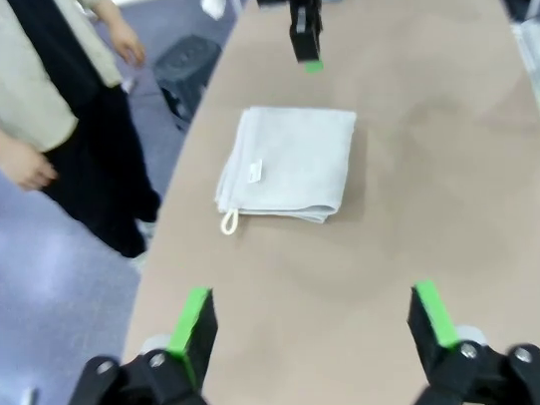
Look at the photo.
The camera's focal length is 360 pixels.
The breadth of the towel at (286, 168) is about 7.1 inches.
The towel at (286, 168) is at a depth of 20.3 inches.
A straight line from the towel at (286, 168) to the grey stool at (184, 69) would be 43.8 inches long.
The camera is separated from the grey stool at (184, 69) by 54.4 inches.
